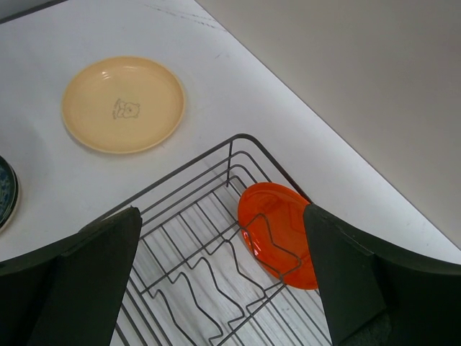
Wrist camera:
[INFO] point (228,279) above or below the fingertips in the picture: Below
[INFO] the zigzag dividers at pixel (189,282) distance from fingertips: 28.2 cm
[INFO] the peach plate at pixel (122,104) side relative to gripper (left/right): Left
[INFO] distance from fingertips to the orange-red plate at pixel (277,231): 23.1 cm
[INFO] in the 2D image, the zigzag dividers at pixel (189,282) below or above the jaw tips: Below
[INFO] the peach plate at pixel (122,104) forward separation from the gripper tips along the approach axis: 33.1 cm
